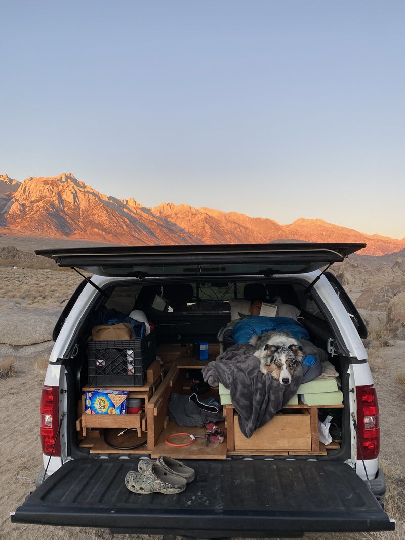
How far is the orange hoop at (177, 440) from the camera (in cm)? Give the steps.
Edges: (164, 440), (195, 440)
True span ~ 24.5 cm
Apparent span = 195 - 164 = 31 px
Focal length ~ 390 px
Distance = focal length * true span / apparent span = 390 * 24.5 / 31 = 308.2 cm
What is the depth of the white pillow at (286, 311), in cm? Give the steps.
Edges: (277, 308), (300, 314)
True span ~ 25.9 cm
Apparent span = sqrt((300 - 277)**2 + (314 - 308)**2) = 24 px
Distance = focal length * true span / apparent span = 390 * 25.9 / 24 = 420.9 cm
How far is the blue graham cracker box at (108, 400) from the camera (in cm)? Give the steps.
Edges: (84, 401), (127, 402)
True span ~ 33.1 cm
Apparent span = sqrt((127 - 84)**2 + (402 - 401)**2) = 43 px
Distance = focal length * true span / apparent span = 390 * 33.1 / 43 = 300.2 cm
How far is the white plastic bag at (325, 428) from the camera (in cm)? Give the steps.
Edges: (327, 415), (327, 445)
True span ~ 21.9 cm
Apparent span = 445 - 415 = 30 px
Distance = focal length * true span / apparent span = 390 * 21.9 / 30 = 284.7 cm
